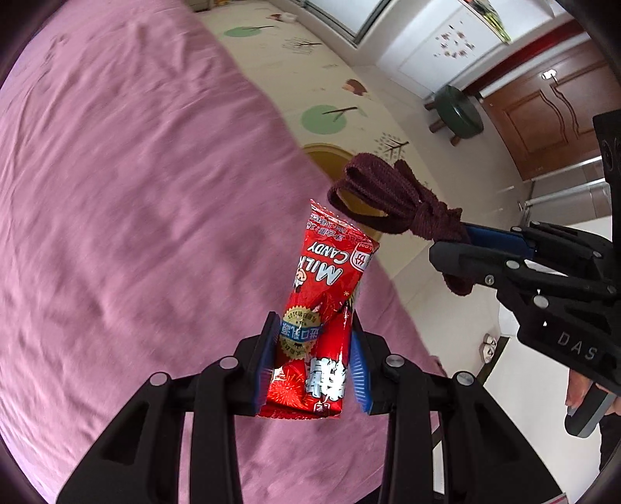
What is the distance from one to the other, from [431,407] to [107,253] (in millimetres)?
257

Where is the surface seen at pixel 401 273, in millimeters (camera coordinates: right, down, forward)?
(370, 59, 926)

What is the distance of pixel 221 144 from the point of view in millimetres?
213

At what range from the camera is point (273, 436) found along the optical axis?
0.186m

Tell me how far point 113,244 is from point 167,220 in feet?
0.201

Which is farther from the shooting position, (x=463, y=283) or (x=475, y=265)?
(x=463, y=283)

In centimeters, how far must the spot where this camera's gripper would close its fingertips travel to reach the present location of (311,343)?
3.1

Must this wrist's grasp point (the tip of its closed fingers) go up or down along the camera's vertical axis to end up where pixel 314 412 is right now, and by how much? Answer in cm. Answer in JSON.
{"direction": "down", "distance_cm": 3.6}

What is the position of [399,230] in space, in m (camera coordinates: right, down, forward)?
(0.047, -0.015, 0.120)

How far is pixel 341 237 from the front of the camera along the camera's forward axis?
0.341 feet

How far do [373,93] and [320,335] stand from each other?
4.354 ft

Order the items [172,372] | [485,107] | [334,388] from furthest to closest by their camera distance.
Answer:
[485,107], [172,372], [334,388]

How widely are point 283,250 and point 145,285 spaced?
13.3 cm

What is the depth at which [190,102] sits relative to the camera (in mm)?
203

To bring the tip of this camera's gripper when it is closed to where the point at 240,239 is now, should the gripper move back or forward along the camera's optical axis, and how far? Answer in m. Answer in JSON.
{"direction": "forward", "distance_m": 0.077}

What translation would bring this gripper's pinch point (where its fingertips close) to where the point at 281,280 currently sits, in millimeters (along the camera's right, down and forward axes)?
(-27, -15, 84)

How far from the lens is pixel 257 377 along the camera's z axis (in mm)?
74

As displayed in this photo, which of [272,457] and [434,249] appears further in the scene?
[272,457]

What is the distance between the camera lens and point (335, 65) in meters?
0.940

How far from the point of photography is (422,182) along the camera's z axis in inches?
39.42

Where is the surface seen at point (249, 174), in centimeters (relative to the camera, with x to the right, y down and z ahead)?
(-6.0, -8.3, 22.0)

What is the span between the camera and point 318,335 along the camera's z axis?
0.331ft

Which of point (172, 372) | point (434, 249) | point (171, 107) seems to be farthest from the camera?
point (171, 107)

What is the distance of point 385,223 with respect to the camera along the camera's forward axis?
0.396 ft

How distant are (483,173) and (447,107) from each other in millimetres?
626

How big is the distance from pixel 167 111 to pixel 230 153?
0.102 meters
